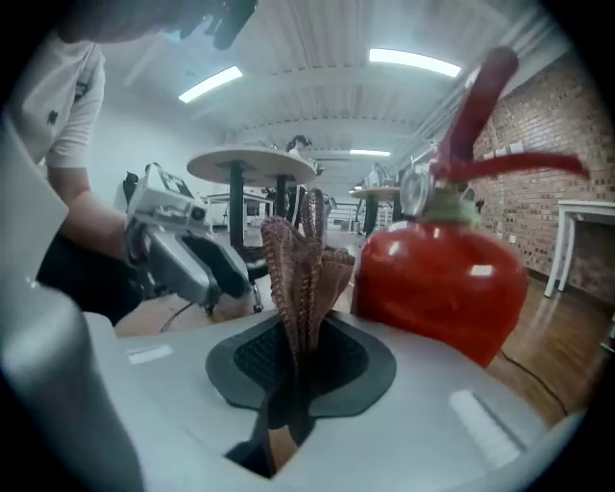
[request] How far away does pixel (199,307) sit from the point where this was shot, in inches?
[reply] The camera is 19.6 inches from pixel (199,307).
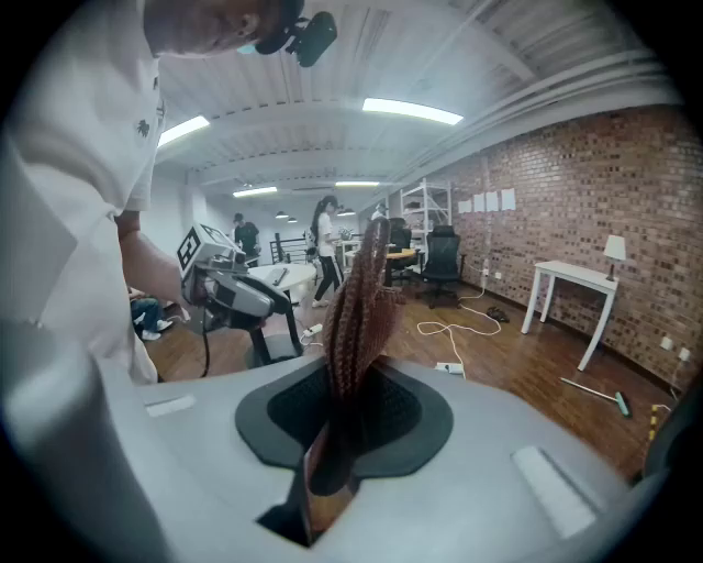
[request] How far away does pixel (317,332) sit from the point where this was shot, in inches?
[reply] The camera is 63.5 inches from pixel (317,332).
